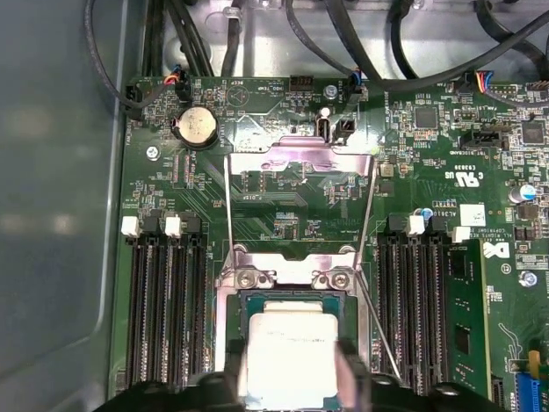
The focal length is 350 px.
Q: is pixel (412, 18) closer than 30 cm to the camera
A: Yes.
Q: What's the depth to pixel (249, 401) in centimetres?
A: 16.2 cm.
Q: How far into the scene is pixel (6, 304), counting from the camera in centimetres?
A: 10.6 cm.
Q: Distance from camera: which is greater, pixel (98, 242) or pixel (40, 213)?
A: Pixel (98, 242).
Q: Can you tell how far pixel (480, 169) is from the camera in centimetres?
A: 18.6 cm.
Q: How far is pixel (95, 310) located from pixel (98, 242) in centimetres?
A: 3.2 cm.
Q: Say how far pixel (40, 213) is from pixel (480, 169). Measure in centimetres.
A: 20.4 cm.
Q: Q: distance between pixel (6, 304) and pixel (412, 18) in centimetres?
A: 24.6 cm.
